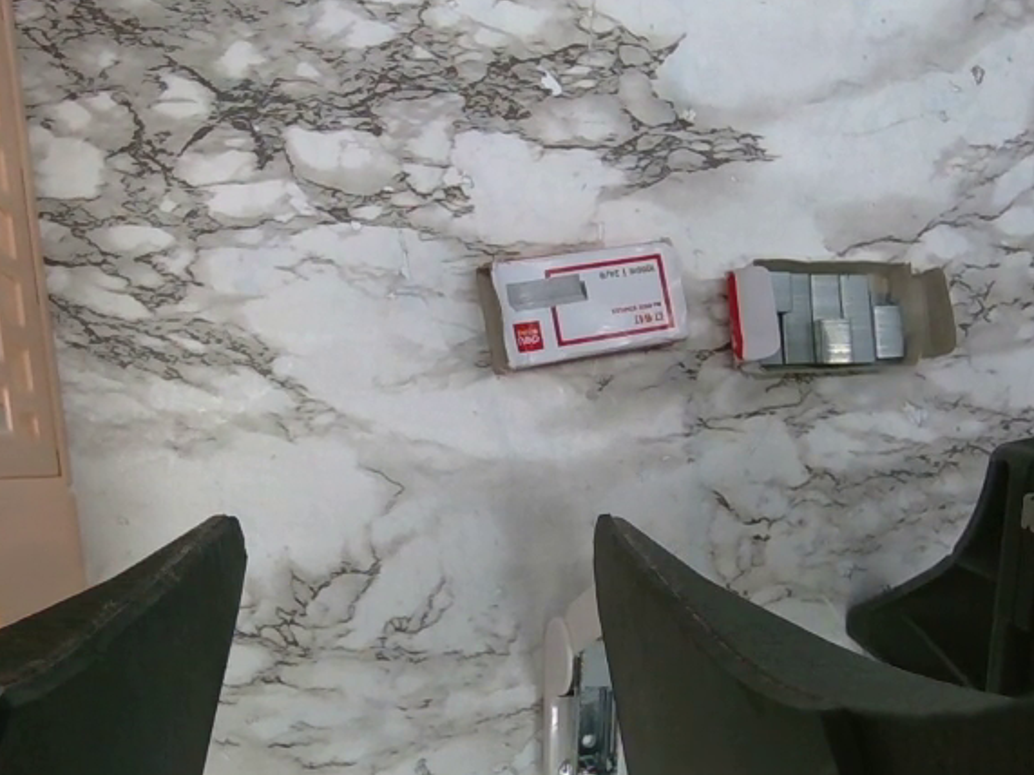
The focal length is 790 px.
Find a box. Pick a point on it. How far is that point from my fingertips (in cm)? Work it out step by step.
Where the fingertips would meet: at (416, 534), depth: about 14.9 cm
Box: at (589, 303), depth: about 27.3 cm
Forward = object depth - fingertip depth = 27.3 - 14.9 = 12.4 cm
Right of the fingertips: about 5.4 cm
Down from the fingertips: about -6.4 cm
Total distance = sqrt(forward^2 + right^2 + down^2) = sqrt(12.4^2 + 5.4^2 + (-6.4)^2) = 15.0 cm
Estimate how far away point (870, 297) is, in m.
0.302
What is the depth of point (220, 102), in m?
0.269
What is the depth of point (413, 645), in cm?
27.4
